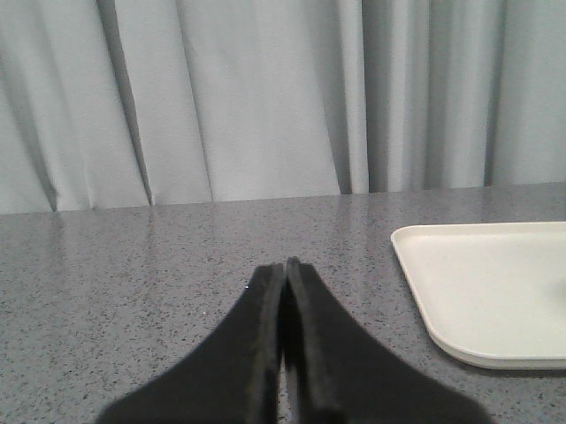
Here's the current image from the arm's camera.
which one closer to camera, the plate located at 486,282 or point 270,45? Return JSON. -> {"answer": "plate located at 486,282"}
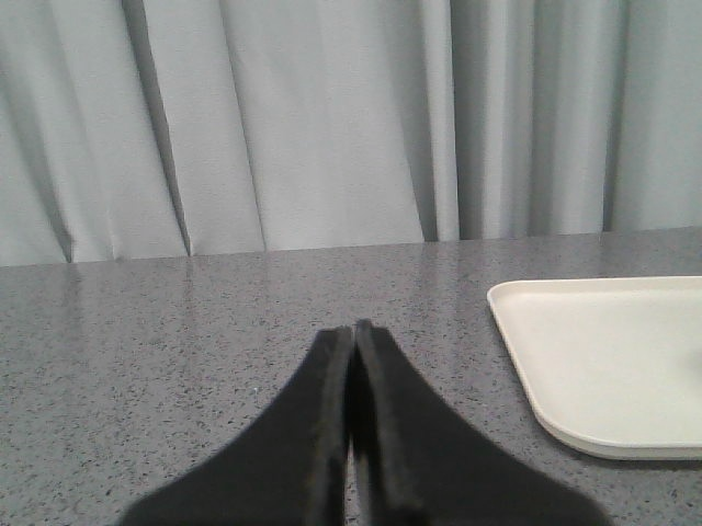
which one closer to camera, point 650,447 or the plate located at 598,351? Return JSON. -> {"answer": "point 650,447"}
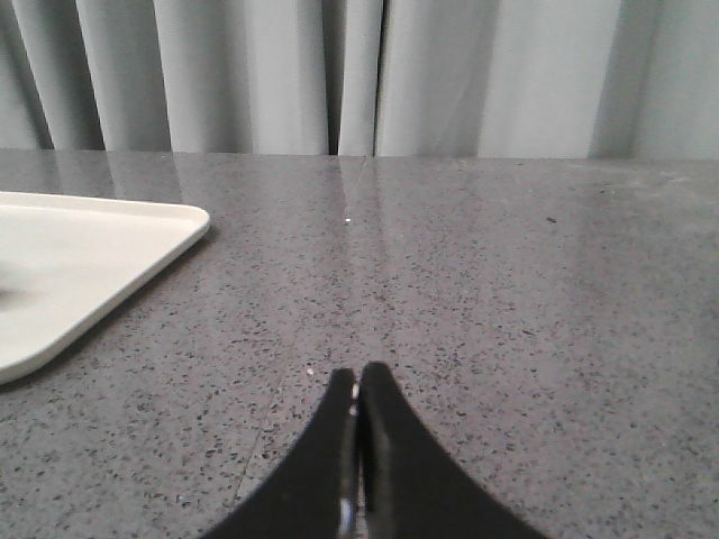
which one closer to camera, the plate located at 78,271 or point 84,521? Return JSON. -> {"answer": "point 84,521"}
